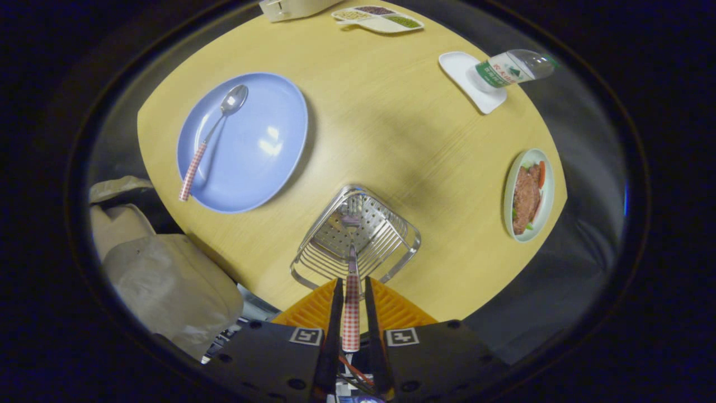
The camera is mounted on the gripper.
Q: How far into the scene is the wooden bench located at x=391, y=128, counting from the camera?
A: 21.6 cm.
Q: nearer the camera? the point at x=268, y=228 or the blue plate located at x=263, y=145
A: The blue plate located at x=263, y=145.
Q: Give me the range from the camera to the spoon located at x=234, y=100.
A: 16.2 cm.
